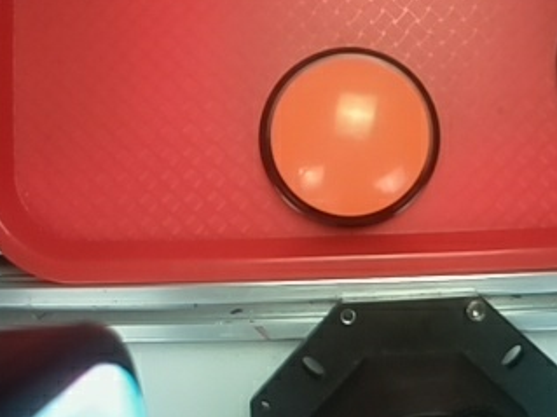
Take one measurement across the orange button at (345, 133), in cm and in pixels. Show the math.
True size ≈ 8.0 cm
Edge pixels: (286, 74), (411, 199)
Size in pixels = √((411 - 286)² + (199 - 74)²) = 177 px
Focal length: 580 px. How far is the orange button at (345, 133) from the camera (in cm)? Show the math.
Depth = focal length · true size / size in pixels = 580 · 8.0 / 177 = 26.2 cm
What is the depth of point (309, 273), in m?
0.276
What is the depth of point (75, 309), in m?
0.284
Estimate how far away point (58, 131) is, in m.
0.288
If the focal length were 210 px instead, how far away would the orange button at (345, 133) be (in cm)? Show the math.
Depth = focal length · true size / size in pixels = 210 · 8.0 / 177 = 9.5 cm
